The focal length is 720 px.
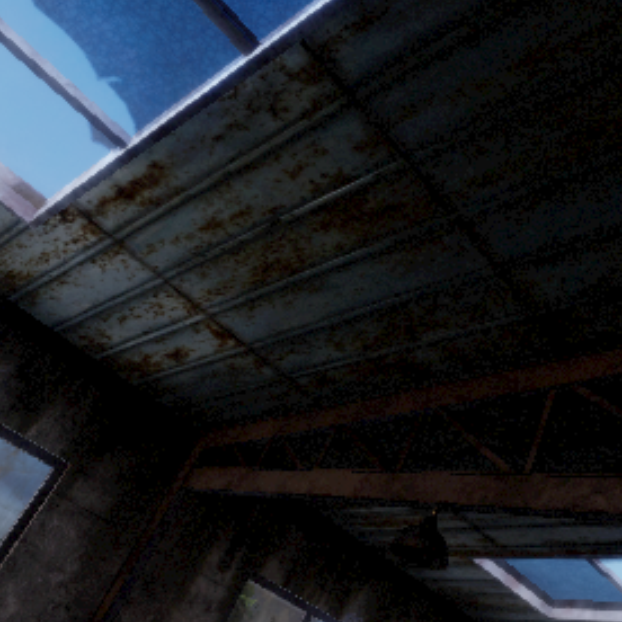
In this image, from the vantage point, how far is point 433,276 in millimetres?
4872

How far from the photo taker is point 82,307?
283 inches

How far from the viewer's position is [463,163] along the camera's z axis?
158 inches

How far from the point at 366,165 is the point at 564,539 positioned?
16.9 ft

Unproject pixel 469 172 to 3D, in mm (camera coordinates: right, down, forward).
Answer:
(938, -795, 4045)

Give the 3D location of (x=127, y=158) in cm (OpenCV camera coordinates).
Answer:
(-115, -101, 512)

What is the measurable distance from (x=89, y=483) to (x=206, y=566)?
1651 millimetres

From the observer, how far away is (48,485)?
764 cm

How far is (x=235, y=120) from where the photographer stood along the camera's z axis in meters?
4.49

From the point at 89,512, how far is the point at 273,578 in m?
2.39

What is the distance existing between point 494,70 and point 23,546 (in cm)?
627

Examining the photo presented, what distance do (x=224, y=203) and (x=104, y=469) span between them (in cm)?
392

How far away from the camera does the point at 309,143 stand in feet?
14.4

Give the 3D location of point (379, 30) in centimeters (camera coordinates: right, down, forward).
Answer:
(37, -139, 360)

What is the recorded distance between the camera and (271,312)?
19.7ft

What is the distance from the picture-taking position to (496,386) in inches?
211

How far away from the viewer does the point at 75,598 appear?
7.56m
